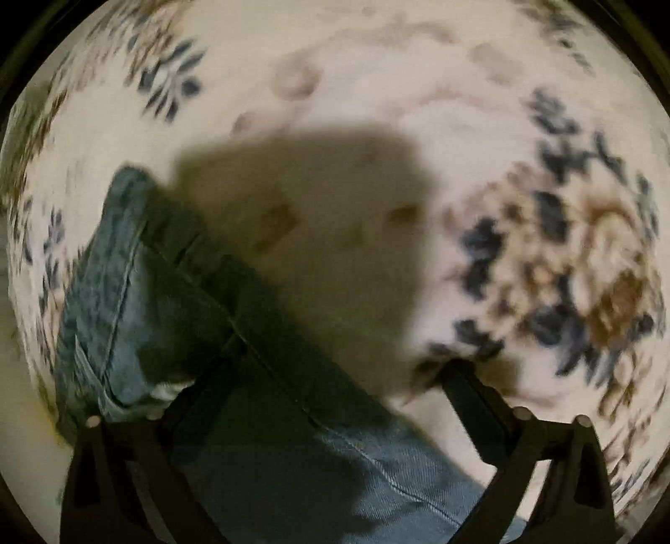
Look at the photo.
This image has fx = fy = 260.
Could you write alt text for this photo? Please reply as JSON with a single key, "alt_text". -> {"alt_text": "Wrist-camera view of two dark gripper fingers over blue denim fabric lying on a cream floral-patterned surface."}
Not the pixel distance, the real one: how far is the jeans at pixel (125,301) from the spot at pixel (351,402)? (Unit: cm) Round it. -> 12 centimeters.
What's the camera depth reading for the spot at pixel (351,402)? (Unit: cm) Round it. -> 10 centimeters.
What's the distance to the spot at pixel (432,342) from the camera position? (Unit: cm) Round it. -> 10 centimeters.
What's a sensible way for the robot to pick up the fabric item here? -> Pinch a raised fold or edge of the fabric gently and lift slowly so the floral cloth beneath isn't dragged along.
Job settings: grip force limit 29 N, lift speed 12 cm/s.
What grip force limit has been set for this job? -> 29 N
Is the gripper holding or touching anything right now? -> Its left finger seems to touch the denim; no firm grip is visible.
